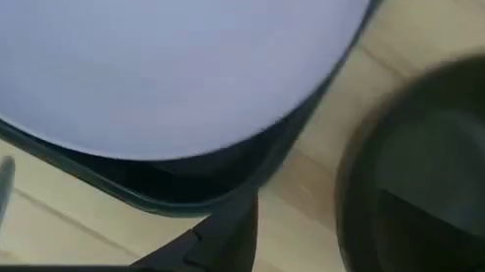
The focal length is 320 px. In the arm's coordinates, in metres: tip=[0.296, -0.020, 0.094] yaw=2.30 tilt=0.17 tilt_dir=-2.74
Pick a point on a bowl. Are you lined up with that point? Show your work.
Bowl: pixel (470, 164)
Spot straight below the gripper: (293, 147)
Offset right in the picture ≈ 0.123 m
Offset up in the picture ≈ -0.015 m
Picture right, in the arm's axes = (cos(yaw), sin(yaw)) = (cos(2.30), sin(2.30)) = (-0.666, 0.746)
Picture up, in the arm's axes = (-sin(yaw), cos(yaw)) = (-0.746, -0.666)
Move = offset right × picture right + offset up × picture up = 0.123 × (-0.666, 0.746) + (-0.015) × (-0.746, -0.666) = (-0.071, 0.102) m
New position = tip + move = (0.296, -0.020) + (-0.071, 0.102) = (0.225, 0.082) m
Distance to move = √((-0.071)² + 0.102²) = 0.124 m
Lined up (within 0.02 m)? 0.124 ≥ 0.02, so no
